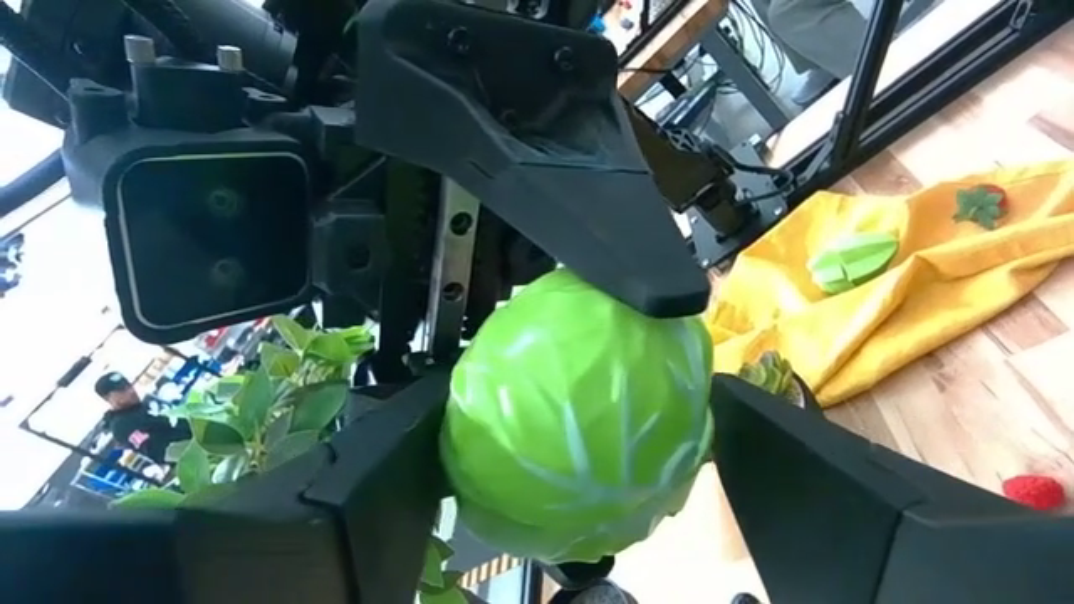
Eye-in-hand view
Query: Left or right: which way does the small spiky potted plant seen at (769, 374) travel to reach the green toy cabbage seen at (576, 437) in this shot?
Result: left
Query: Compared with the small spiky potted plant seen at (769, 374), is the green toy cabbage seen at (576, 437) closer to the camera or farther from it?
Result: closer
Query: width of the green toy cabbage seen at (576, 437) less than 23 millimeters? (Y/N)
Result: N
